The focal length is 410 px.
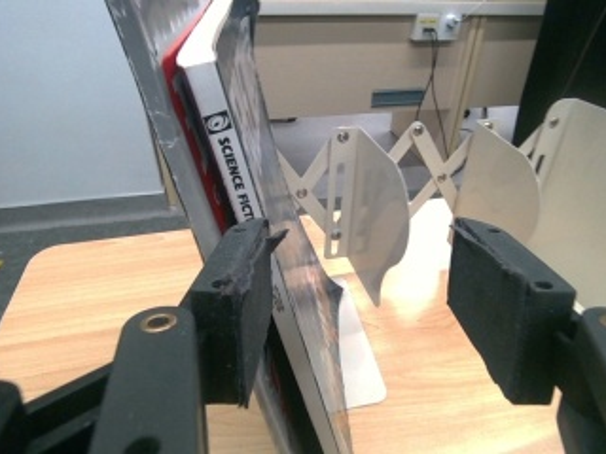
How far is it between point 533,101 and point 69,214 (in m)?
1.723

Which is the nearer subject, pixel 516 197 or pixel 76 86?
pixel 516 197

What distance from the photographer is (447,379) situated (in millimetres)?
316

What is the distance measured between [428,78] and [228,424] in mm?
1573

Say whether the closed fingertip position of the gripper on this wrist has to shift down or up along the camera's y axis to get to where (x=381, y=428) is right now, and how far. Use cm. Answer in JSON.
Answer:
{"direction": "down", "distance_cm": 13.4}

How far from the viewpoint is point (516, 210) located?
32.1cm

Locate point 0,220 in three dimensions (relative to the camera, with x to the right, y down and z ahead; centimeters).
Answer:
(-108.7, -2.3, 151.3)

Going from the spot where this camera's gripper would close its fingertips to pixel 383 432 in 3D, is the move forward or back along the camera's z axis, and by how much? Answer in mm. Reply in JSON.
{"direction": "forward", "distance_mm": 169}

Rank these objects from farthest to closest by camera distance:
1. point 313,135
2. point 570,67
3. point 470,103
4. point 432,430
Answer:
point 313,135 → point 470,103 → point 570,67 → point 432,430

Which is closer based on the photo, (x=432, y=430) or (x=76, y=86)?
(x=432, y=430)

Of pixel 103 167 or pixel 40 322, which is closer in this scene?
pixel 40 322

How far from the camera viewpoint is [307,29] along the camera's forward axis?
138.3cm

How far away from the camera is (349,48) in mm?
1448

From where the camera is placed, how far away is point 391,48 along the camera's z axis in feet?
4.848

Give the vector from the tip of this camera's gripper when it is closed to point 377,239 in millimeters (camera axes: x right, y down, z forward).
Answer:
(46, 2, 214)

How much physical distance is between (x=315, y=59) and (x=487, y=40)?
68.1cm

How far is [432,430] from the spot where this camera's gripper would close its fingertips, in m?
0.230

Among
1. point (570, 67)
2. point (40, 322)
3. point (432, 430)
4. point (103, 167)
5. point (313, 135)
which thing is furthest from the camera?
point (313, 135)

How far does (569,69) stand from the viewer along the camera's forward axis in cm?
127.9

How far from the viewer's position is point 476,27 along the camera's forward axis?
1.495 meters

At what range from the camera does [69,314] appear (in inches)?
14.59

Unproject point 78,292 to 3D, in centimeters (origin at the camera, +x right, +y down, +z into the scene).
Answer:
(-21.1, 6.2, 39.4)

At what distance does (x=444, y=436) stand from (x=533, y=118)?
144.0cm

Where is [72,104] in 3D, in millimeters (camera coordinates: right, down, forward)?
(-740, -394, 1346)

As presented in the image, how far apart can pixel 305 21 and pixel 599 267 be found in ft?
4.159

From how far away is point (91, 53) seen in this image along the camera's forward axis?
1.270 metres

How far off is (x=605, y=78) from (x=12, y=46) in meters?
1.826
